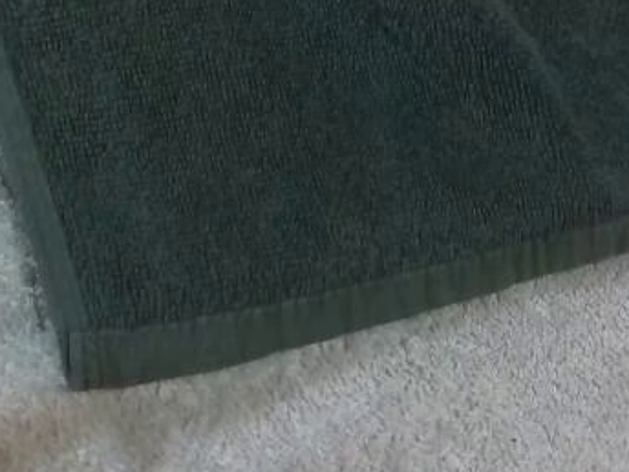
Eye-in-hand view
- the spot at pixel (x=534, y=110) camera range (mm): 305
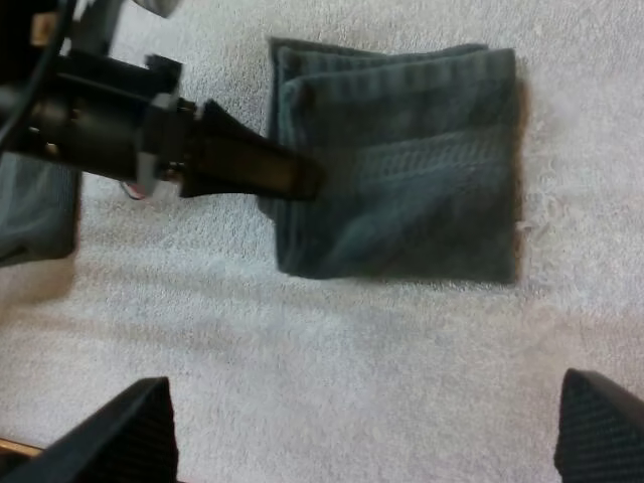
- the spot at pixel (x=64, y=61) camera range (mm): 297
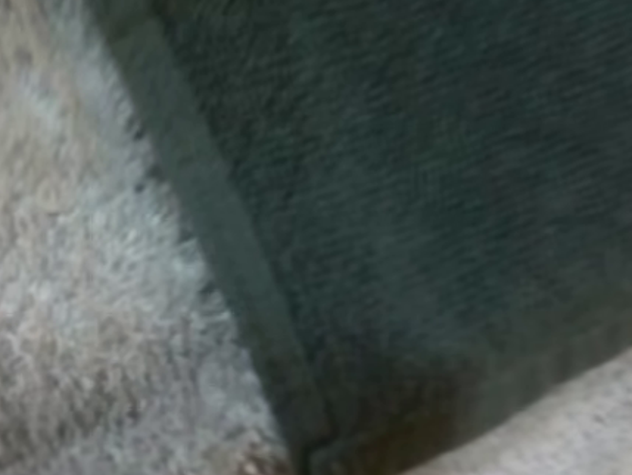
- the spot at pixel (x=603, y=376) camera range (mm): 169
